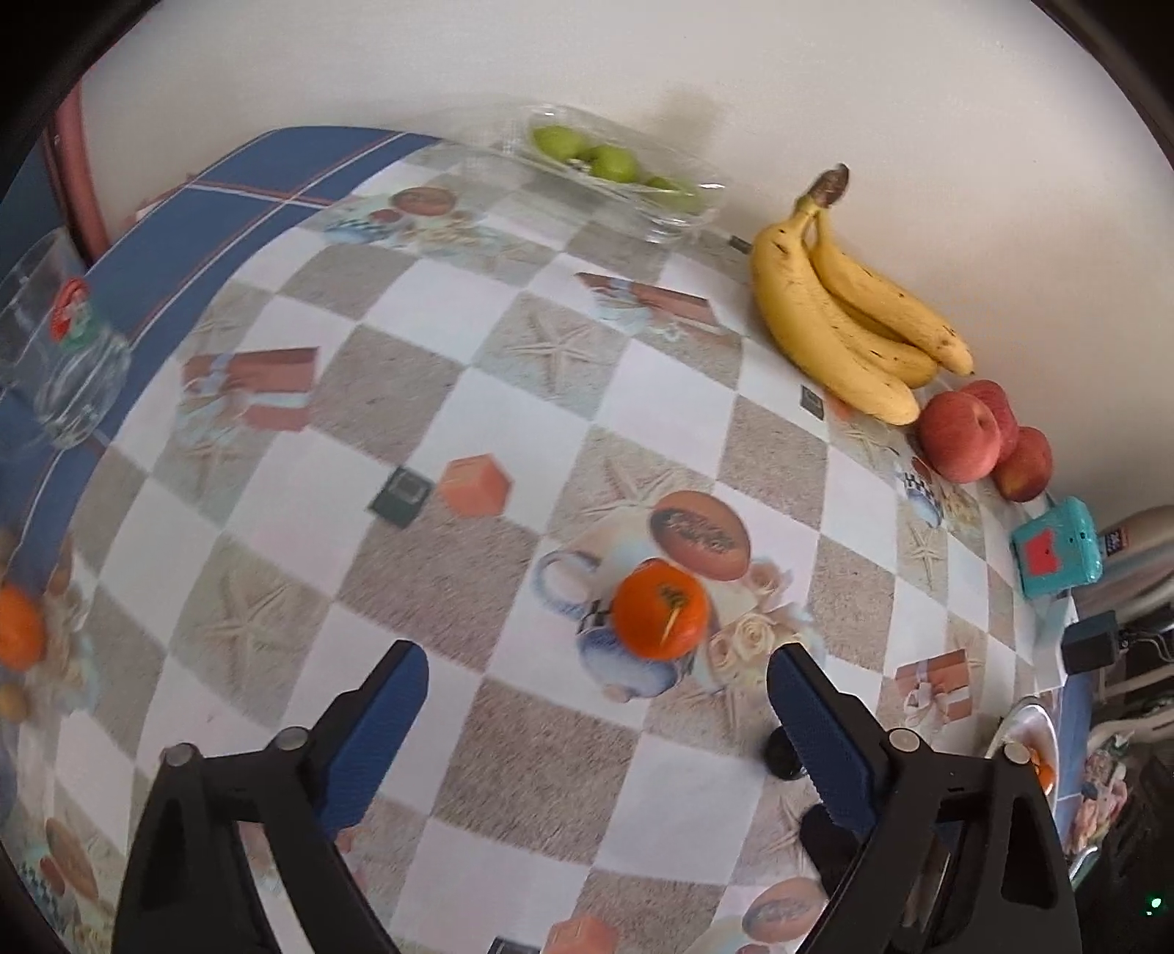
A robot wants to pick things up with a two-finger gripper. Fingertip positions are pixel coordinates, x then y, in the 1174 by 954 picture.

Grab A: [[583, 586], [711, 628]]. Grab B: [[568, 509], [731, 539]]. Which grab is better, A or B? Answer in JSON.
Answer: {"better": "A", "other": "misses"}

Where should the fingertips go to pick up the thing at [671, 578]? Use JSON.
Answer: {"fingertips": [[621, 550], [677, 683]]}

